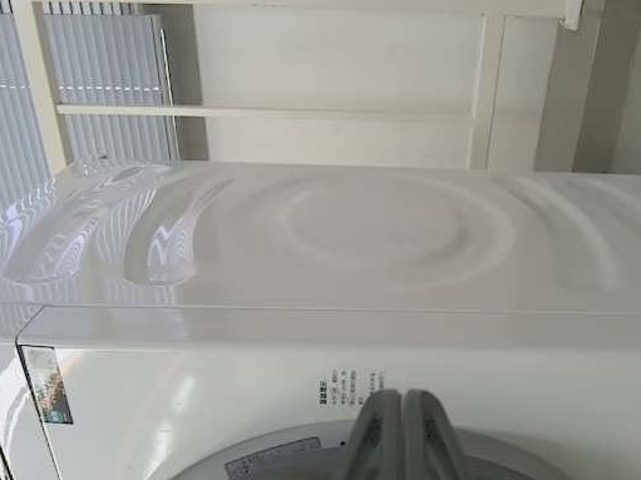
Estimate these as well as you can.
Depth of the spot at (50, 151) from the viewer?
Estimated at 115.0 centimetres.

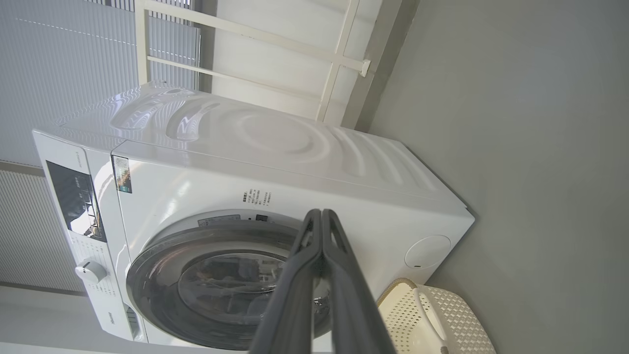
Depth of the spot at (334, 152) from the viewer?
Estimated at 56.5 centimetres.

